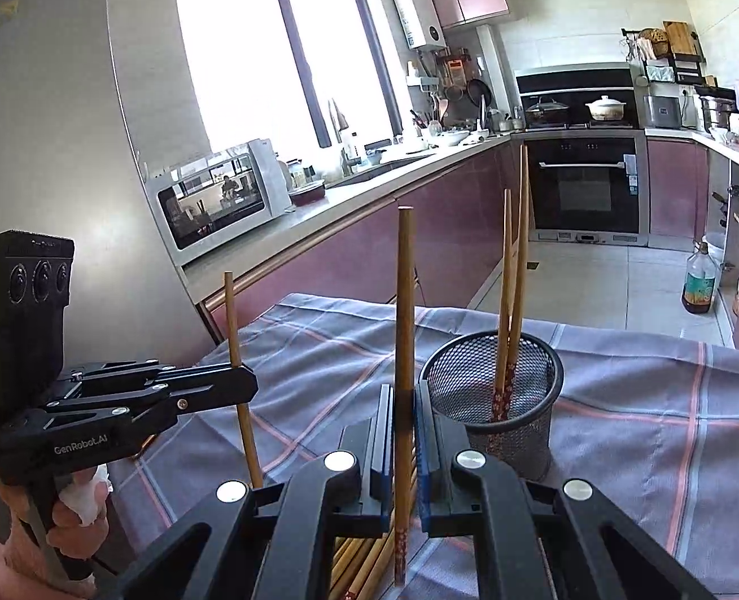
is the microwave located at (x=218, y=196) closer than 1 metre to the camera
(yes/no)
yes
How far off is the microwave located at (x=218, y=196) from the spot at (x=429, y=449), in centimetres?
~94.1 centimetres
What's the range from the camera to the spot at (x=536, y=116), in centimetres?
~190.9 centimetres
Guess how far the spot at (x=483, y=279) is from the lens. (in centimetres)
~179.8 centimetres
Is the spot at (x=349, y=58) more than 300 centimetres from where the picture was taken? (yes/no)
no
